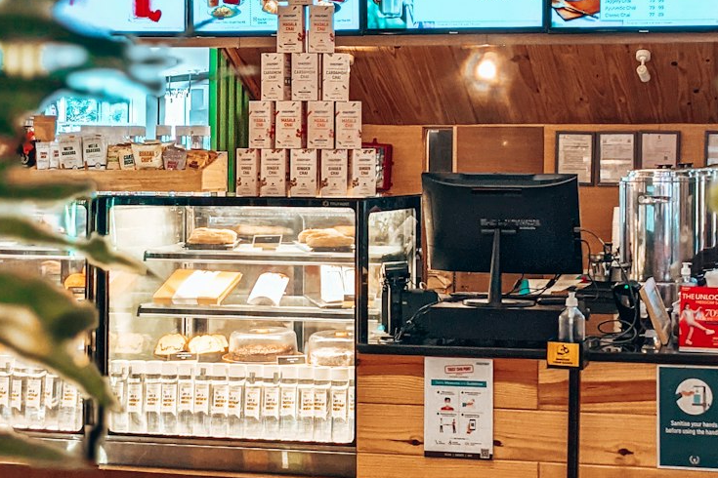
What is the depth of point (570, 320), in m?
4.363
